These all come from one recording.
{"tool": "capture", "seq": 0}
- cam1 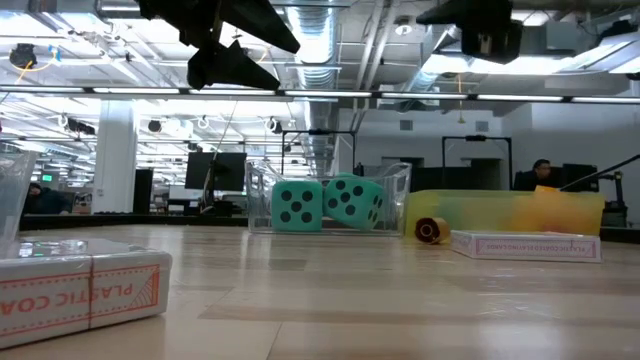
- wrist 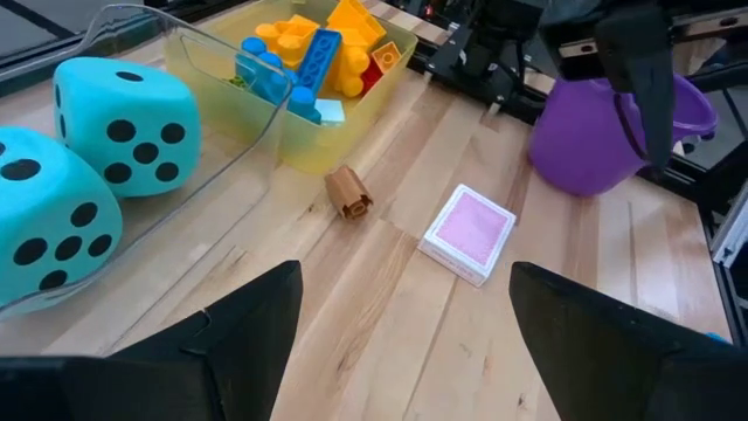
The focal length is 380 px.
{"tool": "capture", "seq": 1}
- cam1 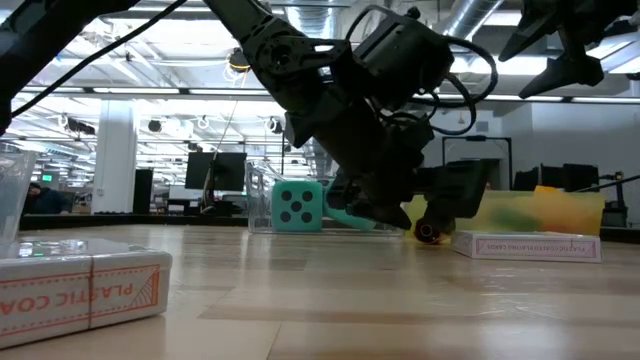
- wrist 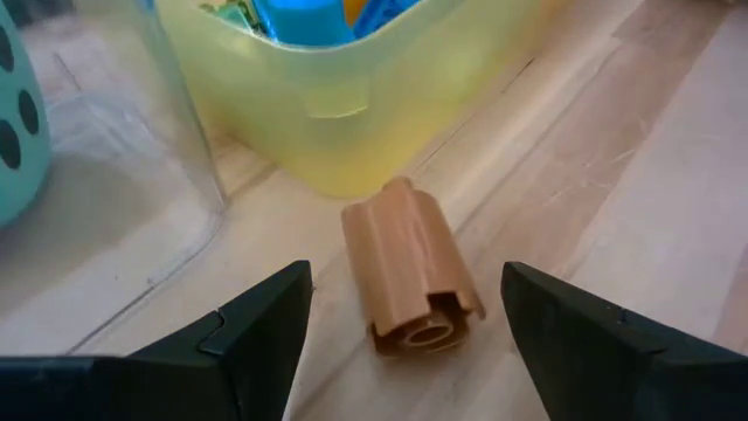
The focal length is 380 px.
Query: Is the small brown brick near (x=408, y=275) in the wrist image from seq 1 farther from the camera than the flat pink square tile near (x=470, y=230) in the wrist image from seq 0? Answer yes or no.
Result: No.
